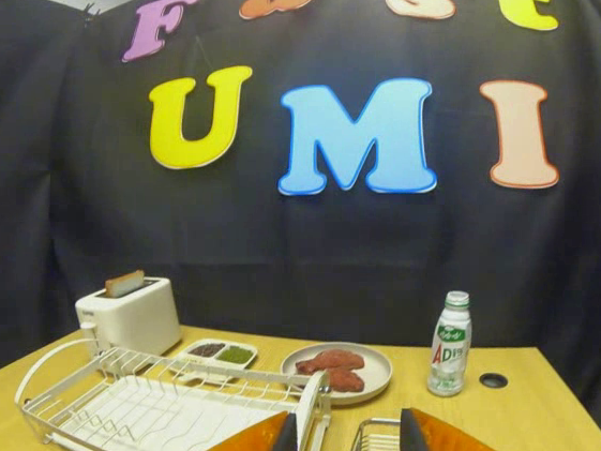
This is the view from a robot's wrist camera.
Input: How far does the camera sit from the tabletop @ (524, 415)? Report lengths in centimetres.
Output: 36.7
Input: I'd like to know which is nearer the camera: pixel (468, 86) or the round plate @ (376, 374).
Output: round plate @ (376, 374)
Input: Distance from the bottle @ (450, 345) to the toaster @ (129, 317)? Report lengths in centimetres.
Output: 57.1
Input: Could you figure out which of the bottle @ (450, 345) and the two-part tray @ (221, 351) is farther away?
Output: two-part tray
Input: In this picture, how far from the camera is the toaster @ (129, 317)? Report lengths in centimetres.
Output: 59.4
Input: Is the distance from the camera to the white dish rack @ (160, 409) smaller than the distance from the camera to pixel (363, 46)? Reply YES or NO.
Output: YES
